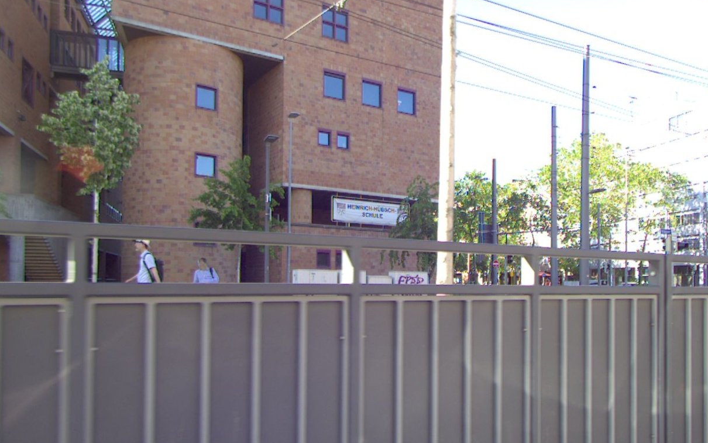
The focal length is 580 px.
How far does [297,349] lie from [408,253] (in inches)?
1011

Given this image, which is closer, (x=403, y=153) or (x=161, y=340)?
(x=161, y=340)

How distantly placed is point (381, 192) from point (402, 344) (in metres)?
24.3

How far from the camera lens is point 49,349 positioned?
9917 mm

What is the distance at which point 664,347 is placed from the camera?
7.48ft

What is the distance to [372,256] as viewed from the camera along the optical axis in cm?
3441

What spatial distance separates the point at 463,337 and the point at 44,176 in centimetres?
3433

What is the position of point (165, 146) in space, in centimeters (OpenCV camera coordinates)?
(-917, -349, 2923)

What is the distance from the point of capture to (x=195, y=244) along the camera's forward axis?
95.8 ft

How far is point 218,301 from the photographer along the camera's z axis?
556 inches

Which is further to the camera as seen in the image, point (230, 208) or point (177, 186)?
point (177, 186)

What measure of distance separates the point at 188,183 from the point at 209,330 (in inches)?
759

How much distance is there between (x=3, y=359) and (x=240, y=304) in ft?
19.4

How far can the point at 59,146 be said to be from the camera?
1211 cm

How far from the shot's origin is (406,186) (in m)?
29.4

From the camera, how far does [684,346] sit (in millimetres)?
2317

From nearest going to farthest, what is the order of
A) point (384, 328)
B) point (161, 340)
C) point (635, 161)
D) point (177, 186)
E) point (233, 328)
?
point (161, 340), point (233, 328), point (384, 328), point (177, 186), point (635, 161)

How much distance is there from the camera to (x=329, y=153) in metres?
33.4

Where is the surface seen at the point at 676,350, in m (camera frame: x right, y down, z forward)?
(1.36, 0.52, 2.32)

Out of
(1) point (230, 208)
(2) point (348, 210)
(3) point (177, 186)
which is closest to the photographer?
(1) point (230, 208)

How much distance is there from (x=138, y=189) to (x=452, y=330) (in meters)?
20.5

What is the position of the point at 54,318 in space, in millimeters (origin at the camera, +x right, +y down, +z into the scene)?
(-6379, 2001, 12591)
